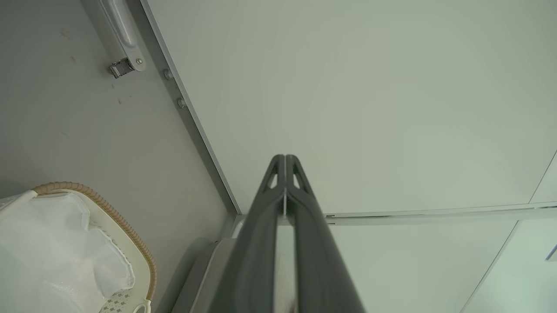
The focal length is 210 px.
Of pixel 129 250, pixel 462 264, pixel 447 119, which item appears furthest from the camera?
pixel 462 264

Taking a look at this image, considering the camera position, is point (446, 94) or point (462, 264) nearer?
point (446, 94)

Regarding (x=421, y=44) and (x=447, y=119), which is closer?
(x=421, y=44)

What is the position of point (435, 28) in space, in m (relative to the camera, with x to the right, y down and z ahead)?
(0.366, -0.284, 0.476)

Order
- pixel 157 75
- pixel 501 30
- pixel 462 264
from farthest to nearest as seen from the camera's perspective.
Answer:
1. pixel 462 264
2. pixel 157 75
3. pixel 501 30

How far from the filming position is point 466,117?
22.62 inches

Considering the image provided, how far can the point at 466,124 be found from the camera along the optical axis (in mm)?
586

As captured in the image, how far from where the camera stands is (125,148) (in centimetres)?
53.3

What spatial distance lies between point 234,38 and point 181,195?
524mm

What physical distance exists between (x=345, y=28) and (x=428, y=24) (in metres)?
0.188

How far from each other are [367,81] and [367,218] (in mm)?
575

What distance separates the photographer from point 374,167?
724mm

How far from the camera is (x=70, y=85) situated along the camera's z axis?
0.419 meters

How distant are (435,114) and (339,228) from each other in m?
0.580

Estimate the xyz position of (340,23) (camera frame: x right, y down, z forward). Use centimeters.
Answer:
(15.1, -30.6, 50.6)

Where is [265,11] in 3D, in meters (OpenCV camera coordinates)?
(-0.032, -0.343, 0.517)

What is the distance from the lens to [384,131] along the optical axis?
0.645m

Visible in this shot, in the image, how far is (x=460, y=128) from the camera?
599 millimetres

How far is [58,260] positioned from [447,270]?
1.393 meters

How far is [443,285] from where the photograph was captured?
3.384 ft

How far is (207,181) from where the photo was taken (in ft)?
2.849

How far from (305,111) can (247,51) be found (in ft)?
0.784

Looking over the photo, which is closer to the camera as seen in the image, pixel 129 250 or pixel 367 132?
pixel 129 250
